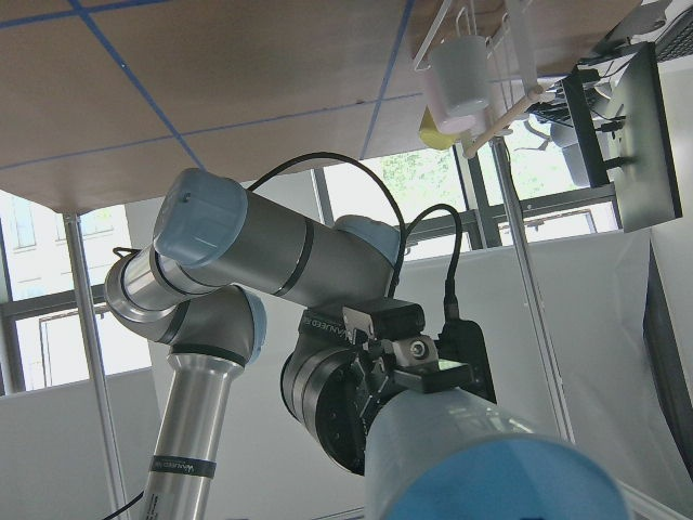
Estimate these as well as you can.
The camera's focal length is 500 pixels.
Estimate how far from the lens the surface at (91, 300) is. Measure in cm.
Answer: 128.0cm.
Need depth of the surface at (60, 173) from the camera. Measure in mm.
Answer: 1020mm.
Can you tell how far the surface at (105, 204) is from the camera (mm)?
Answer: 1289mm.
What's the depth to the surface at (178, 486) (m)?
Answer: 0.545m.
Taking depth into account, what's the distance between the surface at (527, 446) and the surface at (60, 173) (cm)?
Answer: 110.1cm.
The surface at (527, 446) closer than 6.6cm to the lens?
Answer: No.
